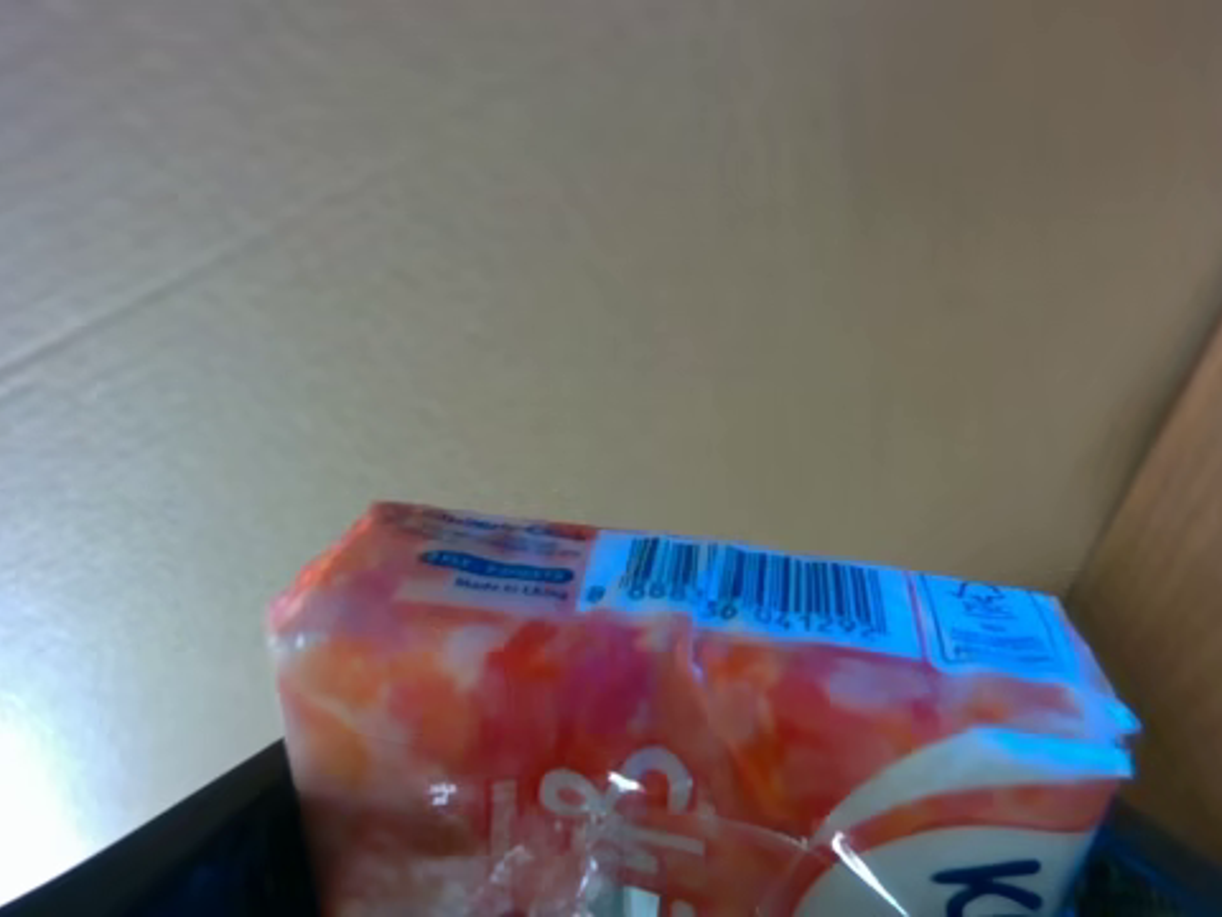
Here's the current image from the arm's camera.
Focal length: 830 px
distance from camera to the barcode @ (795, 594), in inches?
2.8 inches
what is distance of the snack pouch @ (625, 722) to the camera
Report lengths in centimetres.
6.4 centimetres
